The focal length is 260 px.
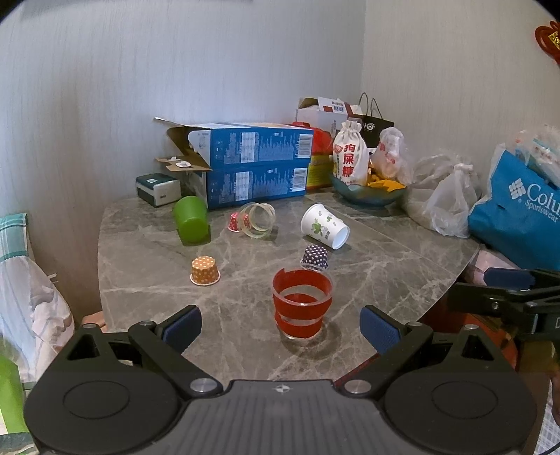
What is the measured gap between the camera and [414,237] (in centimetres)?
57.2

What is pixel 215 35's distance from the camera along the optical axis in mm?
602

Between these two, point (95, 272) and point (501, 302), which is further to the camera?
point (95, 272)

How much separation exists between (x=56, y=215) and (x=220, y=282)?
0.63 meters

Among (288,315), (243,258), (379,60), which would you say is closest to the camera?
(288,315)

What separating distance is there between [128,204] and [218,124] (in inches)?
13.68

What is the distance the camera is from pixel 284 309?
0.27m

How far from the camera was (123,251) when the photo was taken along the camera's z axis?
442 mm

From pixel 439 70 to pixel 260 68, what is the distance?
703mm

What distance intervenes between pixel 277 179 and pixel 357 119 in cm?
53.2

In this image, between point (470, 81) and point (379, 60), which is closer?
point (470, 81)

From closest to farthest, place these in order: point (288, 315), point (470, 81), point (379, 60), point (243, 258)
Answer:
point (288, 315), point (243, 258), point (470, 81), point (379, 60)

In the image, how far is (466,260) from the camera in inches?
19.38

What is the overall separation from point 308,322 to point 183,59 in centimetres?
79.1

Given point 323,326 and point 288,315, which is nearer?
point 288,315

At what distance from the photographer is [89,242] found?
67.2 centimetres

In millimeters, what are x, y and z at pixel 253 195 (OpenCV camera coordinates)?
(-68, -136, 680)

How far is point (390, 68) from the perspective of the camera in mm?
877

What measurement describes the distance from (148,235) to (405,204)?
67.3 cm

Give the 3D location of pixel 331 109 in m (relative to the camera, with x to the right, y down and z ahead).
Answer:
(0.194, -0.516, 0.868)

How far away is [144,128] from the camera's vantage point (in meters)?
0.64

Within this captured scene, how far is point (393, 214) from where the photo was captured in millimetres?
691

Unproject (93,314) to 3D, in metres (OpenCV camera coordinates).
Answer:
(-0.632, 0.229, 0.699)
